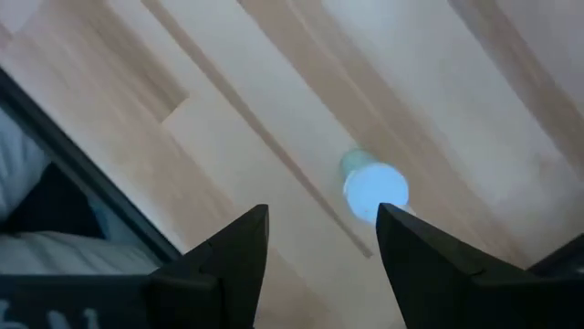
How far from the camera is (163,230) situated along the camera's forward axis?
0.686 ft

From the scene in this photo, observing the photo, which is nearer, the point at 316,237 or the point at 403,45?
the point at 403,45

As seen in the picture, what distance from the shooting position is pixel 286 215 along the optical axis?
20.2 cm

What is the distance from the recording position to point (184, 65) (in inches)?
7.13

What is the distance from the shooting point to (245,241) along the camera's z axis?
0.074 meters

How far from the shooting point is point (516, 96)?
178 millimetres

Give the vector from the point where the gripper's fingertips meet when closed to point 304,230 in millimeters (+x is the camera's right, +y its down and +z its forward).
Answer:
(-5, 26, 95)

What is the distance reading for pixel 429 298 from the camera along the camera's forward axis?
2.79 inches

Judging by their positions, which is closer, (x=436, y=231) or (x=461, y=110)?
(x=436, y=231)

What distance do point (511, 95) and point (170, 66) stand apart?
209 millimetres

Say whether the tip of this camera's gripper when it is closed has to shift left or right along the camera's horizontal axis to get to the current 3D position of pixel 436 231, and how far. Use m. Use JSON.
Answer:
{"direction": "right", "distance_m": 0.028}

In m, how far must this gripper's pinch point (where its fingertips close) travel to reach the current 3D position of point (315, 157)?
0.086

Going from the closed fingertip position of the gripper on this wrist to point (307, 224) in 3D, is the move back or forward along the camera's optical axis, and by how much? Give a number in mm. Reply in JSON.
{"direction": "forward", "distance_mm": 94}

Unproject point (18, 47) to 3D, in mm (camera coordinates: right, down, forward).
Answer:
(-173, -73, 182)

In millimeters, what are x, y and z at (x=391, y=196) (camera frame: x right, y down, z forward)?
(44, 15, 139)

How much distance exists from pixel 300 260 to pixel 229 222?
0.057 m

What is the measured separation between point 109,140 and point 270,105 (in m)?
0.110

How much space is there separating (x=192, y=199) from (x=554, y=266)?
9.54 inches

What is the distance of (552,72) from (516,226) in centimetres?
9.9

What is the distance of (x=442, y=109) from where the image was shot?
18.2 cm

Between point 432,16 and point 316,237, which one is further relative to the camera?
point 316,237

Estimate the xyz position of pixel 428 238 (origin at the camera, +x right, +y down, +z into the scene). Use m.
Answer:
(0.034, 0.019, 0.076)

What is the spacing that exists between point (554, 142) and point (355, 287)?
160mm

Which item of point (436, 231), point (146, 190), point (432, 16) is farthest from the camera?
point (146, 190)

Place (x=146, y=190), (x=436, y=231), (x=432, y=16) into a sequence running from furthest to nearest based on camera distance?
(x=146, y=190) → (x=432, y=16) → (x=436, y=231)

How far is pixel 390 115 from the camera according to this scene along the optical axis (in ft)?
0.603

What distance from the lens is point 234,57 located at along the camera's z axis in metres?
0.179
